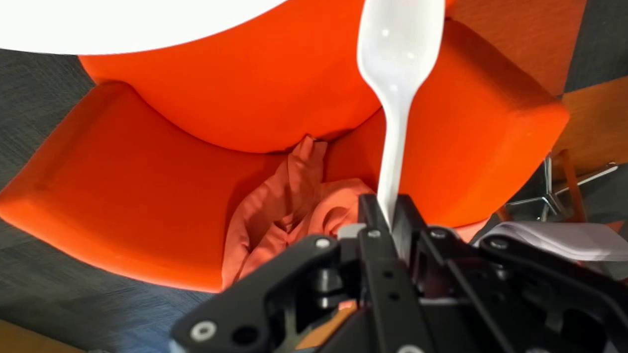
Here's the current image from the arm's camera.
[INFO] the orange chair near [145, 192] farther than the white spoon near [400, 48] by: 587 millimetres
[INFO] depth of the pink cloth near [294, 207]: 925 millimetres
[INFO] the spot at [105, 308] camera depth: 2835 millimetres
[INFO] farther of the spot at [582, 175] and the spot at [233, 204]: the spot at [582, 175]
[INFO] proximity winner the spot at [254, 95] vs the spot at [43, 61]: the spot at [254, 95]
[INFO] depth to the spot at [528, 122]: 570 millimetres
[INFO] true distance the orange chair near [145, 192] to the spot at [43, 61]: 904 millimetres
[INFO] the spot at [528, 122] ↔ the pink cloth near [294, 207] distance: 548 millimetres
